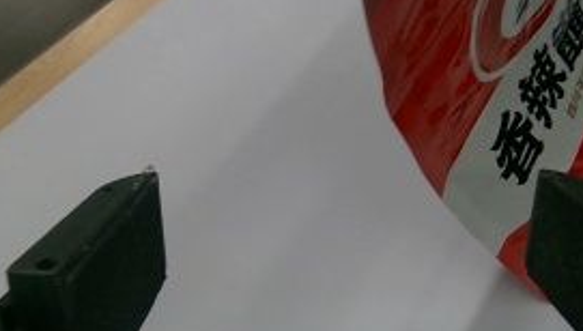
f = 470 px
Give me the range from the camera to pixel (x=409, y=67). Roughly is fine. about 0.13 m
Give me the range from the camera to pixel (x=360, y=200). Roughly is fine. about 0.28 m
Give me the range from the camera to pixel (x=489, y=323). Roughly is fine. about 0.22 m
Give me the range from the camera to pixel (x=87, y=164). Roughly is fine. about 0.34 m
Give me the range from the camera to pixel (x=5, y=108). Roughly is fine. about 0.42 m
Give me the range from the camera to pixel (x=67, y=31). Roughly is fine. about 1.56 m
